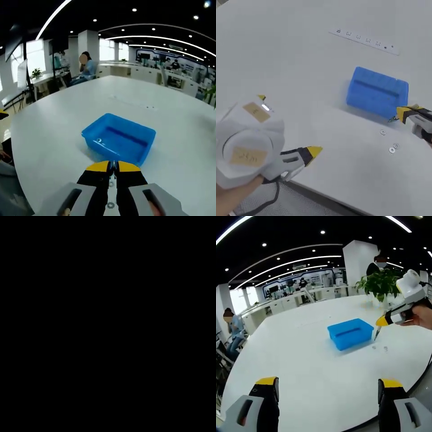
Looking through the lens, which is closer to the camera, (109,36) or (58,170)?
(58,170)

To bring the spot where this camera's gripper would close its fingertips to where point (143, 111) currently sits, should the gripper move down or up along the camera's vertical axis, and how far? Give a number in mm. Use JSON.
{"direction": "up", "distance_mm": 54}

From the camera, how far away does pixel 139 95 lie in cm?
58.5

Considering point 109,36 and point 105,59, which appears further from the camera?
point 105,59

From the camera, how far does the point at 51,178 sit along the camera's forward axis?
6.12 inches

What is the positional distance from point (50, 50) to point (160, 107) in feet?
6.543

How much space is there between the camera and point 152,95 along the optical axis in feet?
1.965

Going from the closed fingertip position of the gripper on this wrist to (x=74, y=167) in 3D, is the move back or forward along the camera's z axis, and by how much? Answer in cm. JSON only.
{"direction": "forward", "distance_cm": 7.5}

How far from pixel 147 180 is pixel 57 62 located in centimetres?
188.8

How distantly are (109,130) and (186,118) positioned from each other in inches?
15.55

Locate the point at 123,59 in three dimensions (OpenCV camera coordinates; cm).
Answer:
(84.0, -282.7, 497.4)

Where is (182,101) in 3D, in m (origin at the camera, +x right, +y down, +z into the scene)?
(0.540, -0.058, 0.532)

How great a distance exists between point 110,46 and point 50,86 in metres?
4.673

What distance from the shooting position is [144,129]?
0.248 m

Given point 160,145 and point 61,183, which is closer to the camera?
point 61,183

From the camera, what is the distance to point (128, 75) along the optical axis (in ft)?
13.002

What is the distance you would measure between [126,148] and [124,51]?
22.448ft

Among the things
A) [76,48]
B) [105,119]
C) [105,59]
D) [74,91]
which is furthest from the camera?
[105,59]

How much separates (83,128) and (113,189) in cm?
22.8

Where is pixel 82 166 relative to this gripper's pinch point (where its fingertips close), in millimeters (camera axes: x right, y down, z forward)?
(-77, 75, 80)

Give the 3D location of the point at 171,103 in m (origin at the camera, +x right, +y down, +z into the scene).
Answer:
(0.394, -0.033, 0.496)

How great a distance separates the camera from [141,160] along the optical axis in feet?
0.520

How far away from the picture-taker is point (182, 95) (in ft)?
2.096

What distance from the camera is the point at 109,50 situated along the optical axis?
5218mm

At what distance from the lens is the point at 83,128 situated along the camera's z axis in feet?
1.083

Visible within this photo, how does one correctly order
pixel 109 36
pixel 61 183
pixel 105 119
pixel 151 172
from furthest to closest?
pixel 109 36, pixel 105 119, pixel 151 172, pixel 61 183

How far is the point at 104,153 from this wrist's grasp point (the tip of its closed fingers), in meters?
0.103
